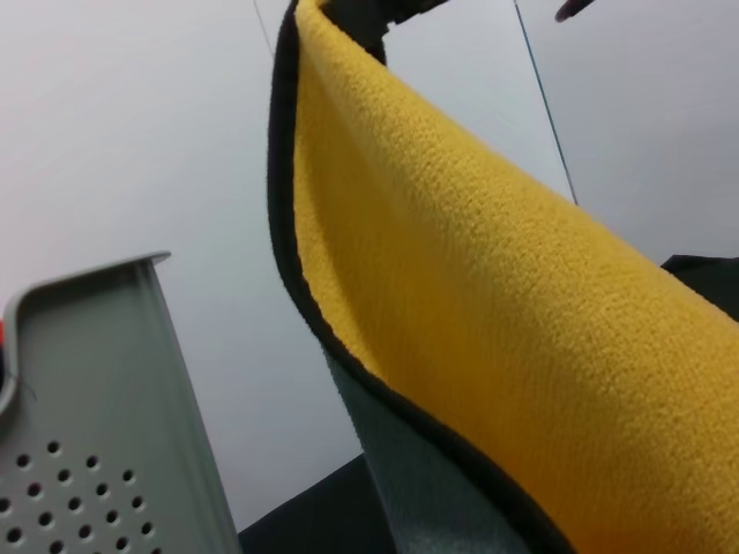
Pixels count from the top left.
Input: Farther one, the spot at (23,502) or the spot at (673,72)?
(a) the spot at (673,72) (b) the spot at (23,502)
Output: a
Input: Which object has the greater depth, the spot at (46,350) or the spot at (221,254)?
(a) the spot at (46,350) (b) the spot at (221,254)
Output: b
Input: depth of the spot at (112,161) relative to the spot at (221,508), how much more
(a) 12.0cm (b) 24.3cm
Output: b
